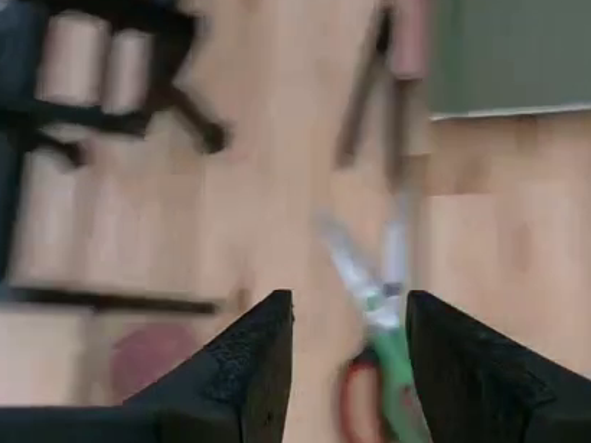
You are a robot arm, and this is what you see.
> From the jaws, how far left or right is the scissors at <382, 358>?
right by 0.036 metres
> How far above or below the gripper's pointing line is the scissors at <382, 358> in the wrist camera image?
down by 0.127 metres
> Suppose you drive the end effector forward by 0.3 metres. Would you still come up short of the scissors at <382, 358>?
no
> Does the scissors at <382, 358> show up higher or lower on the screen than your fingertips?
lower
